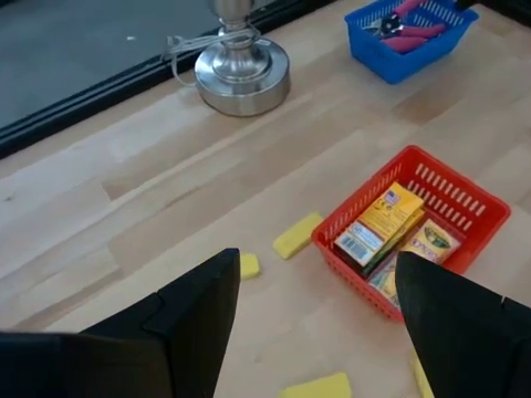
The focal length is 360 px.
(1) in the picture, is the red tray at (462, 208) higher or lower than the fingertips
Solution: higher
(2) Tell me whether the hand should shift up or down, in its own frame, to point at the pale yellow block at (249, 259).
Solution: down
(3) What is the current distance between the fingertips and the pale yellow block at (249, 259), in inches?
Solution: about 10.0 in
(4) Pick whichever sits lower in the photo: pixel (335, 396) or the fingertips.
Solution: pixel (335, 396)
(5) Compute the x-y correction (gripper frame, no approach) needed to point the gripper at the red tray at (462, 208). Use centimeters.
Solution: 17.0 cm to the right, then 7.2 cm down
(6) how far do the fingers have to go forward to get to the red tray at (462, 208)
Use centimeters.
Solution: about 24.0 cm
